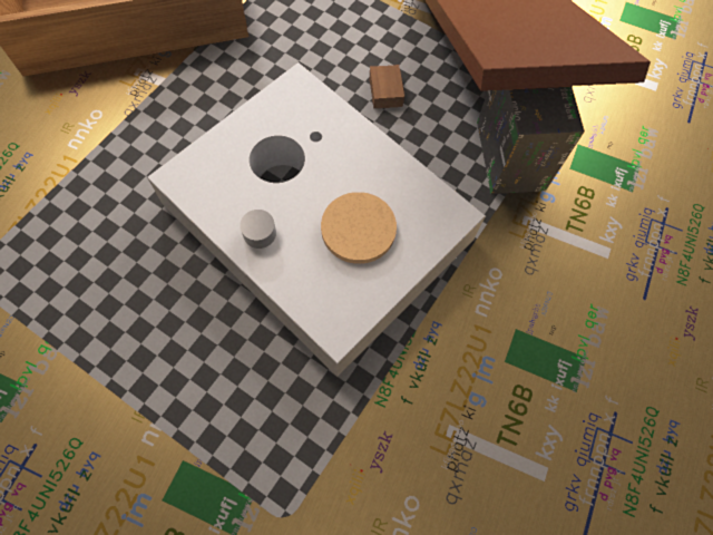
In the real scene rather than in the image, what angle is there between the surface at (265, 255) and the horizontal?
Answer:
about 0 degrees
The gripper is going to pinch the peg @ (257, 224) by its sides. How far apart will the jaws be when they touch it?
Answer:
about 2 cm
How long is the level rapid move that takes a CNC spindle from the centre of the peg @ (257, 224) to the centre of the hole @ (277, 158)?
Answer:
about 6 cm
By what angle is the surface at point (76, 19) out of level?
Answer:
about 90 degrees
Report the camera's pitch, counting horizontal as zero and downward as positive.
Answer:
about 68 degrees
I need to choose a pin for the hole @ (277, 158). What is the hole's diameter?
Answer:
about 4 cm
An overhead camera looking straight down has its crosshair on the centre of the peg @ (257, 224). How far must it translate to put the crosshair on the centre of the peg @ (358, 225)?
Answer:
about 7 cm
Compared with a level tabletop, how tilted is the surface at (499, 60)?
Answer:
about 28 degrees
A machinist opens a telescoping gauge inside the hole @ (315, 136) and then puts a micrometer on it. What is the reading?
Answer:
about 1 cm
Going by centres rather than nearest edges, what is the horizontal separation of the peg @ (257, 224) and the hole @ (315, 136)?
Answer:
about 9 cm
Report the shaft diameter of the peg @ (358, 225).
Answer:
about 5 cm
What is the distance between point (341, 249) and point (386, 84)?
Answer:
about 18 cm
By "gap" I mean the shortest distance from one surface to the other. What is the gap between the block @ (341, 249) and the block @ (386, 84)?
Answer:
about 3 cm
